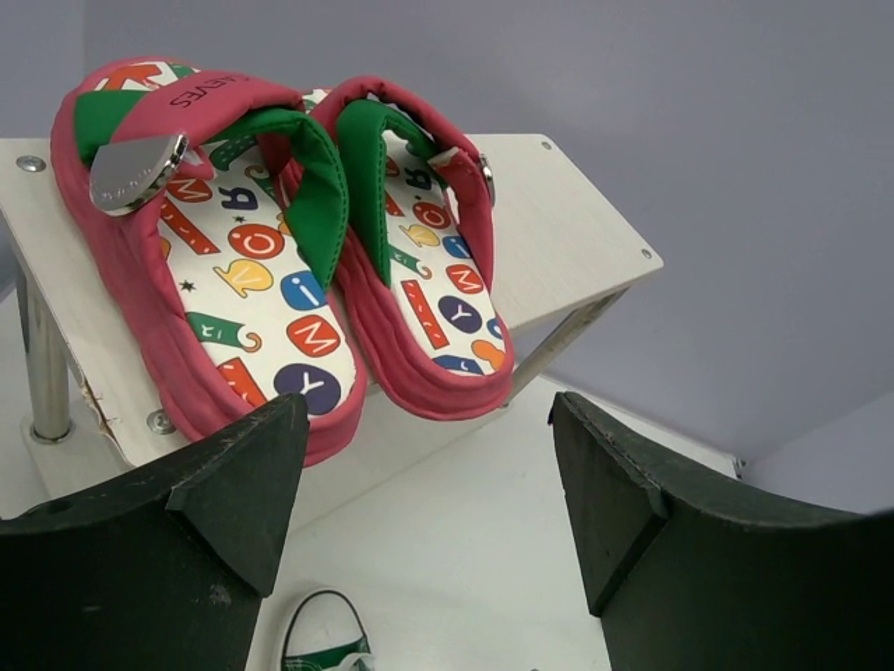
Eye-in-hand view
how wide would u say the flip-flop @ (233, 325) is 0.109 meters
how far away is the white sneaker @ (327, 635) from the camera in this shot 0.520 meters
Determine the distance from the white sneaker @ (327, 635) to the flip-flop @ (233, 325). 0.417 meters
